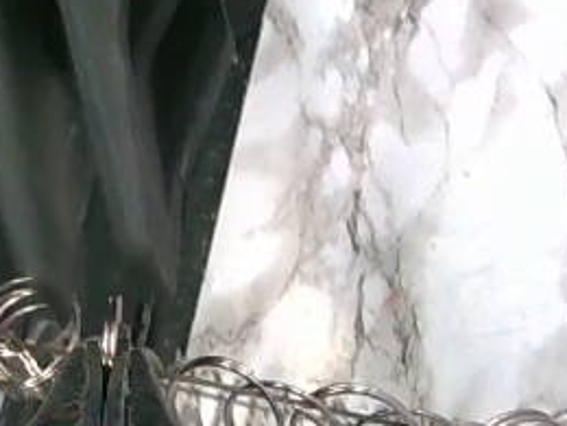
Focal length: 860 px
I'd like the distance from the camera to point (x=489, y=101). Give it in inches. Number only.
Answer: 16.1
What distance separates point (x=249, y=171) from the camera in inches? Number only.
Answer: 16.9
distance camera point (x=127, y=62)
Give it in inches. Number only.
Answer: 5.5
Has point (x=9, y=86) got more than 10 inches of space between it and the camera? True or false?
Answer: false
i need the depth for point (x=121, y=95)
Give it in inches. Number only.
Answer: 5.4
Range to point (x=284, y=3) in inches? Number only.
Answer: 18.2
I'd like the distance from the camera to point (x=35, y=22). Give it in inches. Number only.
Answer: 6.1
